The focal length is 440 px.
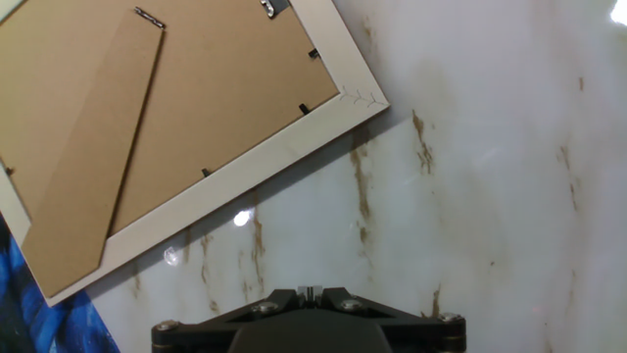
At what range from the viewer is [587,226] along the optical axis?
0.285 m

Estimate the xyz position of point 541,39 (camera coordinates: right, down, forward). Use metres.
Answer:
(0.143, -0.084, 0.283)

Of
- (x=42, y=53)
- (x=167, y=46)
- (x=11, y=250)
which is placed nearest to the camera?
(x=167, y=46)

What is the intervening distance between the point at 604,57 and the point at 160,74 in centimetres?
31.2

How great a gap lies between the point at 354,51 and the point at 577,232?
0.188 metres

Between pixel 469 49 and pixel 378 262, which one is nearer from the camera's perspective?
pixel 469 49

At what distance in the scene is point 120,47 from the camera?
35.8cm

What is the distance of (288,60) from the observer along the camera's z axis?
0.321 meters

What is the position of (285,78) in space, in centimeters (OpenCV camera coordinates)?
(-2.3, -6.8, 32.3)

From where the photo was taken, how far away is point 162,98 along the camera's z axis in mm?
353

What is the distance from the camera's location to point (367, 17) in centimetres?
31.2

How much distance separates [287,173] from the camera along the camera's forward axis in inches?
13.37

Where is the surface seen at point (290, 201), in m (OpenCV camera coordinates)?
(-0.020, 0.022, 0.341)

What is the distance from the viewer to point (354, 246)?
1.083 ft

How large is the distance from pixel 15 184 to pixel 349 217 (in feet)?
1.013

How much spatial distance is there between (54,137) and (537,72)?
15.12 inches

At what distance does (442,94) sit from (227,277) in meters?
0.219

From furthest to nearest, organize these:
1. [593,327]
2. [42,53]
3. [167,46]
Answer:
[42,53]
[167,46]
[593,327]

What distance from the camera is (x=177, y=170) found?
35.3 centimetres

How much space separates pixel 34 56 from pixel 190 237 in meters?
0.210

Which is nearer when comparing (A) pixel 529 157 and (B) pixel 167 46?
(A) pixel 529 157

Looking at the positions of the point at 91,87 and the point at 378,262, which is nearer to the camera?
the point at 378,262

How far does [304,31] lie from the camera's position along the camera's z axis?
1.037 ft
